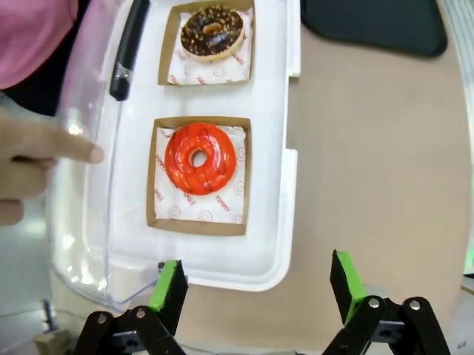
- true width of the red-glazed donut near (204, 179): 0.09 metres
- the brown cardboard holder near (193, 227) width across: 0.14 metres
